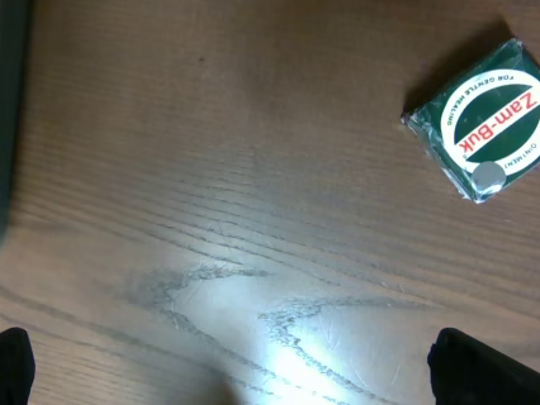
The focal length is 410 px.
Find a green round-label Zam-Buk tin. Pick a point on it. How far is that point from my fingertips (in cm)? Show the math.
Where the fingertips would meet: at (223, 354), depth ≈ 9.5 cm
Green round-label Zam-Buk tin: at (498, 120), depth ≈ 21.4 cm
Forward = object depth - fingertip depth = 21.4 - 9.5 = 11.9 cm
Right of the fingertips ≈ 14.3 cm
Down from the fingertips ≈ -8.0 cm
Total distance = √(forward² + right² + down²) = √(11.9² + 14.3² + (-8.0)²) = 20.3 cm
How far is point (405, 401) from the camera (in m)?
0.274
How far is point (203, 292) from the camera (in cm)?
28.6
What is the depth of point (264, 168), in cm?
26.4
